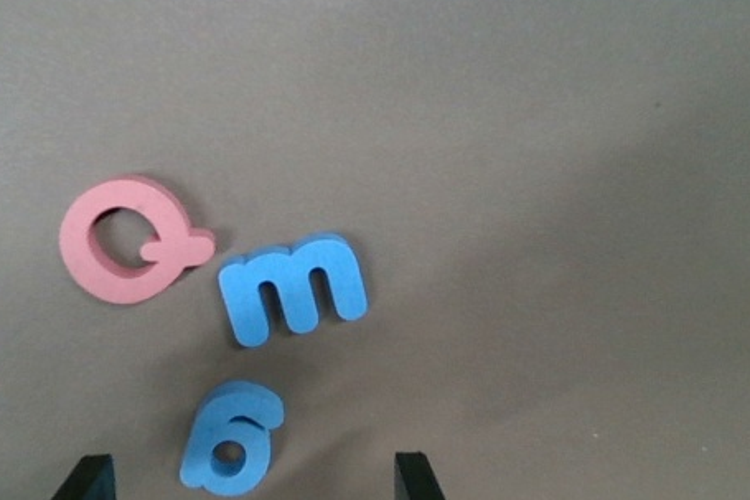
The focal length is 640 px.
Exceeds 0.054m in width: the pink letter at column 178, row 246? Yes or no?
no
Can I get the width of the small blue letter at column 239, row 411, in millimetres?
Width-wise, the small blue letter at column 239, row 411 comes in at 22mm.
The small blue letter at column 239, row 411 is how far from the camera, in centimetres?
From the viewpoint of this photo, the small blue letter at column 239, row 411 is 17.8cm away.
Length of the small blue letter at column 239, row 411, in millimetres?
Along its longest axis, the small blue letter at column 239, row 411 measures 34mm.
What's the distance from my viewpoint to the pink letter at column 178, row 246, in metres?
In this image, the depth of the pink letter at column 178, row 246 is roughly 0.164m.
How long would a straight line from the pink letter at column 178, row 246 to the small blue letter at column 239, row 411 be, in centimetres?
Going straight from the pink letter at column 178, row 246 to the small blue letter at column 239, row 411 covers 5.0cm.
